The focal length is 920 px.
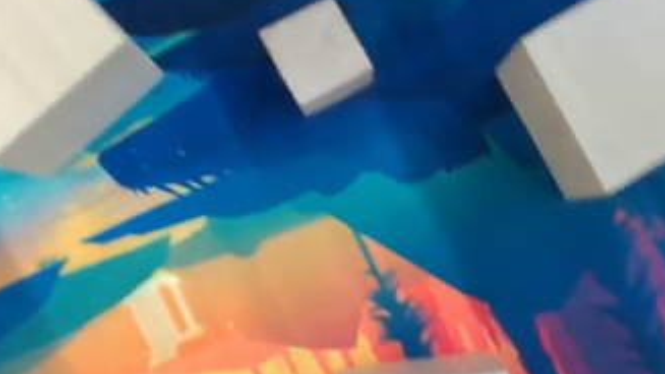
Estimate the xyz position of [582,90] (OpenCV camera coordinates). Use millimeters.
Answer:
(81, -31, 293)

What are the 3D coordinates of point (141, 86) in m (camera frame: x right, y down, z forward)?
(-0.070, -0.037, 0.352)

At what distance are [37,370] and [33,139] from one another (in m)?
0.096

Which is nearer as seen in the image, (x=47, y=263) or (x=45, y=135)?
(x=45, y=135)

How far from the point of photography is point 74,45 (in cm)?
30.3

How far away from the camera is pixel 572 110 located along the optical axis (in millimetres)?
293

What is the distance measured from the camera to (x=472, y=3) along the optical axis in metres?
0.358

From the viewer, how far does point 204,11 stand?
0.362 metres

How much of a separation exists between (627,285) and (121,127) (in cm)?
20.4

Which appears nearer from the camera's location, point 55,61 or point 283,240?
point 55,61

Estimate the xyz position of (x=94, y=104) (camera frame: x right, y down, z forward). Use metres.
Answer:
(-0.081, -0.028, 0.329)

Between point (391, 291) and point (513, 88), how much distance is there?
9.0 centimetres

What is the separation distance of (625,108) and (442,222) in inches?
3.51

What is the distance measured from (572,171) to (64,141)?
0.180 m

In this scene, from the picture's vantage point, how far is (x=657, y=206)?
1.146ft

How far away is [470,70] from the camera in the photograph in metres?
0.356

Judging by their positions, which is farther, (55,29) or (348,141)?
(348,141)

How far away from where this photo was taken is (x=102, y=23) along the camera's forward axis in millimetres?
303

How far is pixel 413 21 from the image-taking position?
358mm

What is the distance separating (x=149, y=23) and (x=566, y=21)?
0.159 metres

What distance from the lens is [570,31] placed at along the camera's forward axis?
295mm
